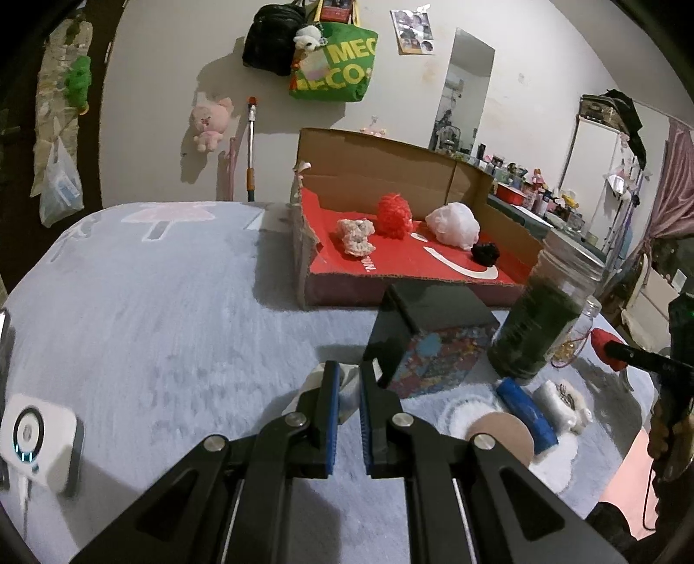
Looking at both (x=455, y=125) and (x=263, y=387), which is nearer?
(x=263, y=387)

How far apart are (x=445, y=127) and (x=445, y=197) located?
4.215 m

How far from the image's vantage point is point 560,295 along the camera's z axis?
0.148 m

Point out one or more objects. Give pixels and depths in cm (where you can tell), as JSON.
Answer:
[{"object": "red yarn ball", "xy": [394, 215], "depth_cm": 35.0}, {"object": "white mesh puff", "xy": [453, 226]}, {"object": "green-filled jar", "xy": [541, 312], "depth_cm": 16.1}, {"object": "cardboard box", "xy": [438, 271]}, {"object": "tape roll", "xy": [503, 434], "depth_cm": 14.1}, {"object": "blue tube", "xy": [525, 411], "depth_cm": 15.3}]

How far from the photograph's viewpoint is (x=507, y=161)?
1320 mm

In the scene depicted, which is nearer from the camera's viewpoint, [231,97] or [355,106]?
[231,97]

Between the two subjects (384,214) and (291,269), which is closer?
(291,269)

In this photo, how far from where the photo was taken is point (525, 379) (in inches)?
7.39

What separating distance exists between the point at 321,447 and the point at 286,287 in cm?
18.2

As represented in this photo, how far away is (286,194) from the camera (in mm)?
1209

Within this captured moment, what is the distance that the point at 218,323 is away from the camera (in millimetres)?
185

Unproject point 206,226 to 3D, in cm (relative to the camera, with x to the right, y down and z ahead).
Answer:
(-18.8, -9.9, 30.9)

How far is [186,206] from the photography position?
0.357 metres

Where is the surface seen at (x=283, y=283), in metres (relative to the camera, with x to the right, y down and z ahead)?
(-0.060, -0.017, 0.243)

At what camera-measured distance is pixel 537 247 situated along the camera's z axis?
13.00 inches

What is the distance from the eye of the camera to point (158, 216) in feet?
1.023

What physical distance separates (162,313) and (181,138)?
3.954ft

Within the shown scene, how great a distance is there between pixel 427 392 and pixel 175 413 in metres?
0.162
